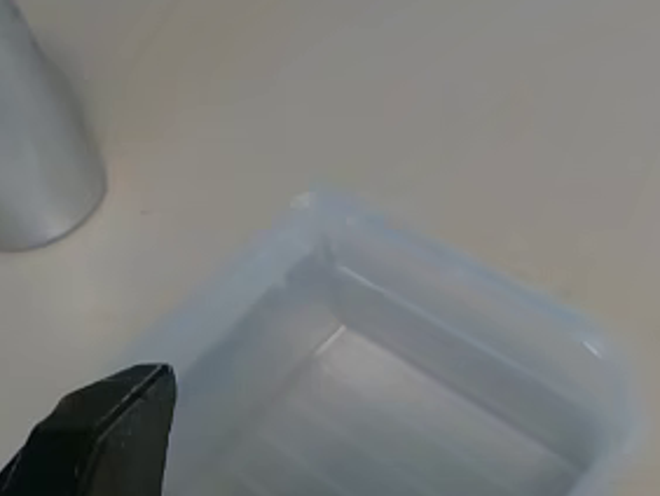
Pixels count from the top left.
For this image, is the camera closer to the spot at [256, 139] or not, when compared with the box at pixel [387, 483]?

no

